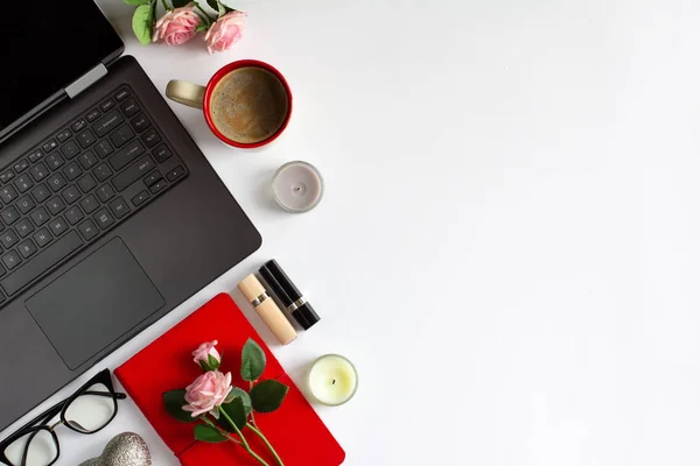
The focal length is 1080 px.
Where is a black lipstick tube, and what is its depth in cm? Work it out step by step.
Location: (288, 295)
Edges: (265, 262), (313, 325)
Size in pixels = sqrt((313 - 265)^2 + (325 - 262)^2) = 79 px
Real size ≈ 7.5 cm
Depth = focal length * real size / size in pixels = 1080 * 7.5 / 79 = 102.5 cm
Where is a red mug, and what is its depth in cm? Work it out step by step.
Location: (207, 92)
Edges: (166, 89), (291, 110)
Size in pixels = sqrt((291 - 166)^2 + (110 - 89)^2) = 127 px
Real size ≈ 11.8 cm
Depth = focal length * real size / size in pixels = 1080 * 11.8 / 127 = 100.3 cm
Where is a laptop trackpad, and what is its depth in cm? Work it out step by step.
Location: (95, 303)
Edges: (48, 337), (142, 269)
Size in pixels = sqrt((142 - 48)^2 + (337 - 269)^2) = 116 px
Real size ≈ 10.9 cm
Depth = focal length * real size / size in pixels = 1080 * 10.9 / 116 = 101.5 cm
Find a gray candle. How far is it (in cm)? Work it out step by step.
Location: (298, 186)
Edges: (277, 171), (319, 202)
Size in pixels = sqrt((319 - 277)^2 + (202 - 171)^2) = 52 px
Real size ≈ 5.0 cm
Depth = focal length * real size / size in pixels = 1080 * 5.0 / 52 = 103.8 cm
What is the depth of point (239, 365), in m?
1.036
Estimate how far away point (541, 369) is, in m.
1.063
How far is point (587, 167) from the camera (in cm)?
107.8
